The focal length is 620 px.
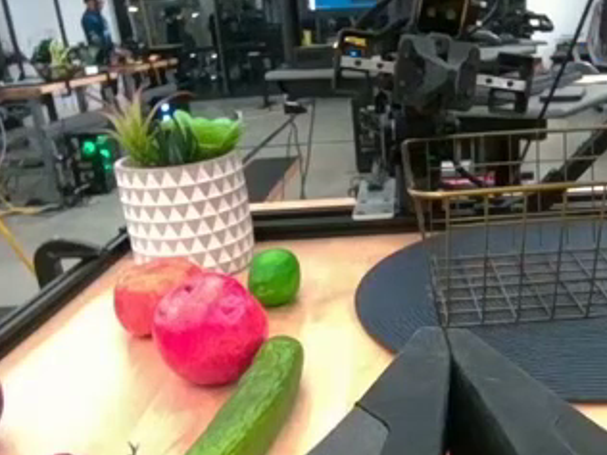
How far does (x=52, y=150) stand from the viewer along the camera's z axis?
16.318 ft

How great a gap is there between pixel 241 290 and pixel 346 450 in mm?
409

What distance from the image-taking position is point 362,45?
588mm

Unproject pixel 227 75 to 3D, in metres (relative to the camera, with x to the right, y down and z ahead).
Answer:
(-0.680, -1.407, 5.996)

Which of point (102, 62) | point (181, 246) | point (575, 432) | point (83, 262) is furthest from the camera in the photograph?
point (102, 62)

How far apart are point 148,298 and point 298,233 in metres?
0.27

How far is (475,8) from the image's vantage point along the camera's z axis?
0.59 m

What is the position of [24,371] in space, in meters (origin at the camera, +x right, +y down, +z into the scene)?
(-0.222, 0.117, 0.525)

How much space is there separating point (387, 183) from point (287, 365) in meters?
0.49

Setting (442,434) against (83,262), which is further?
(83,262)

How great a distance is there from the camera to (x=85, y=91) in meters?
5.61

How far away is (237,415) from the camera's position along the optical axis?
0.36 metres

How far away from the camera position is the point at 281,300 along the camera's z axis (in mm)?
579

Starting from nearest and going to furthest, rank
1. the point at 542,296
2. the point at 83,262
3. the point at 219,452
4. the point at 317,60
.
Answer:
the point at 219,452 < the point at 542,296 < the point at 83,262 < the point at 317,60

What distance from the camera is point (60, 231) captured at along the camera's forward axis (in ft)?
13.41

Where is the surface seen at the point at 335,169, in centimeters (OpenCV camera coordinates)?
(25.9, -43.9, 482.3)

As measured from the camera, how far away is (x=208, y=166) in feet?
2.11

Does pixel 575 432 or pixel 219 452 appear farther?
pixel 219 452

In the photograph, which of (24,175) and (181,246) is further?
(24,175)

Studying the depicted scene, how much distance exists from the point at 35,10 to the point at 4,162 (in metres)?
1.45

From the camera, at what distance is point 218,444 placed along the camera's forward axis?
1.122ft

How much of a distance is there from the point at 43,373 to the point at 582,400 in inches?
16.11

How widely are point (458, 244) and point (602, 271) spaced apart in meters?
0.16
